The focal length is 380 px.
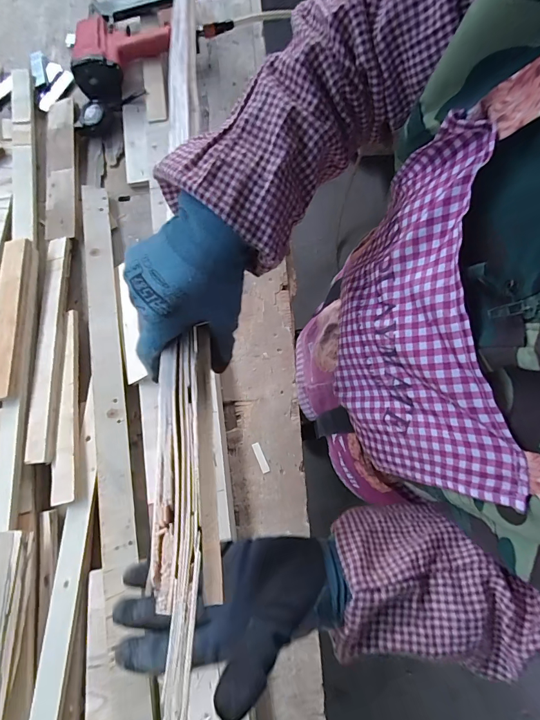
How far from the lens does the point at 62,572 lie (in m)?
0.570

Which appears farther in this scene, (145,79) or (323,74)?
(145,79)

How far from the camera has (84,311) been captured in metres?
0.709

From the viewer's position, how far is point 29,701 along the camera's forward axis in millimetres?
521

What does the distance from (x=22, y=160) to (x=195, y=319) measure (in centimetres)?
75.9

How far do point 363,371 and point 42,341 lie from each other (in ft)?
1.933

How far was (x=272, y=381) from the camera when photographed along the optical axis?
2.210 feet

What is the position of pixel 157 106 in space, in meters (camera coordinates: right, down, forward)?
(-0.228, -0.513, 0.763)

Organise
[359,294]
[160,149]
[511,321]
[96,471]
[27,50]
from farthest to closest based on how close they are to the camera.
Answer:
[27,50] > [160,149] > [96,471] > [359,294] > [511,321]

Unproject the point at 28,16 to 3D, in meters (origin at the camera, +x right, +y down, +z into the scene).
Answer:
(-0.552, -0.784, 0.860)

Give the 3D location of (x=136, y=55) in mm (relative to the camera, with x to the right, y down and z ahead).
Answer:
(-274, -626, 775)

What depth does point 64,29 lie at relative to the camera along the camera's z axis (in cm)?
83.8

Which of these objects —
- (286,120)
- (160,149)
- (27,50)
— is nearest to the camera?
(286,120)

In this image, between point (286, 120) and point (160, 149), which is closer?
point (286, 120)

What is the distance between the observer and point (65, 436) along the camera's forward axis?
0.620 metres

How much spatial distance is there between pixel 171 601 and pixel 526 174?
0.973 feet

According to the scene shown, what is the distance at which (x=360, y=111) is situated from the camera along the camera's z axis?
274mm

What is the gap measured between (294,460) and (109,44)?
35.21 inches

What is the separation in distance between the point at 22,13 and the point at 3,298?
724 mm

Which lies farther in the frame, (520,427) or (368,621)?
(368,621)

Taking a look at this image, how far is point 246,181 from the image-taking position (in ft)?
0.805

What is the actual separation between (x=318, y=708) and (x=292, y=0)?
8.938 ft

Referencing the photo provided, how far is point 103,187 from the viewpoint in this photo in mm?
746
